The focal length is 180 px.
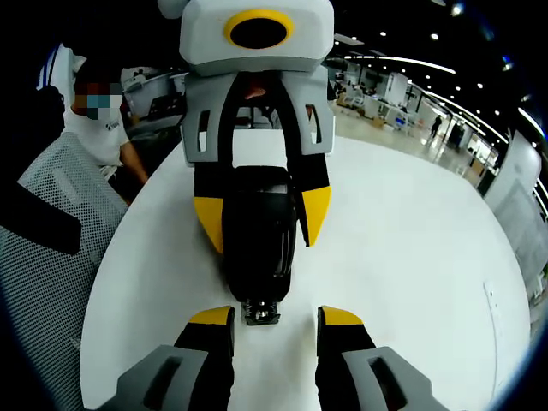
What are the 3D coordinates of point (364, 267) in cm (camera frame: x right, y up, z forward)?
(9.1, -5.1, 16.9)

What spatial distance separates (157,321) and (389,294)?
220 mm

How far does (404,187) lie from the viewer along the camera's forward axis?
11.41 inches

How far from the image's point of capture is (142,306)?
11.9cm

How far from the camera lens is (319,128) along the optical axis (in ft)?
0.348

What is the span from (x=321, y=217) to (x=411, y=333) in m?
0.154

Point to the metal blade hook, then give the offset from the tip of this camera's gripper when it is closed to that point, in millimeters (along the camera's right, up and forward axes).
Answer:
(260, 313), offset (-16, -9, -4)

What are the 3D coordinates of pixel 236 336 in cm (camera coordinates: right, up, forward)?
(-3.1, -9.2, 11.9)

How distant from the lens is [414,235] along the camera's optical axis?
0.676ft

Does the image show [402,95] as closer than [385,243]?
No

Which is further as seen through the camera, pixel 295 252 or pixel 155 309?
pixel 295 252

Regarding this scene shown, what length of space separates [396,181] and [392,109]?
170.26 inches

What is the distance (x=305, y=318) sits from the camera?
13.3cm

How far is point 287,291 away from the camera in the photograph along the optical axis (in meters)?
0.127

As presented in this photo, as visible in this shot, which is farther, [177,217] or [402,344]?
[177,217]

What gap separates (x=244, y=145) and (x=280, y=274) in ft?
1.016

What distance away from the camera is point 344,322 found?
0.269 ft

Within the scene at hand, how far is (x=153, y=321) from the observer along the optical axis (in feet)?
0.370
